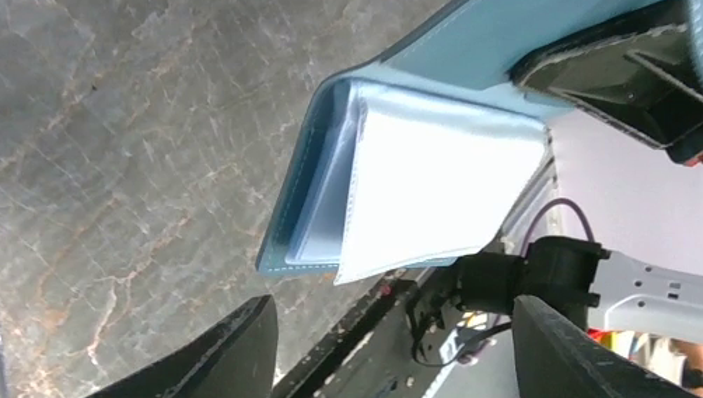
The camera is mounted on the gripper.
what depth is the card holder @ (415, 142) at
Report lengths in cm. 19.6
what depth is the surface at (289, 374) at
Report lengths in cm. 44.1
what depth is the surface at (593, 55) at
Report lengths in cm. 18.0
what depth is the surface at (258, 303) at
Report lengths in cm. 13.4
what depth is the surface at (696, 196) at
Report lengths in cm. 75.7
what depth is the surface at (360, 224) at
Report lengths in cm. 19.4
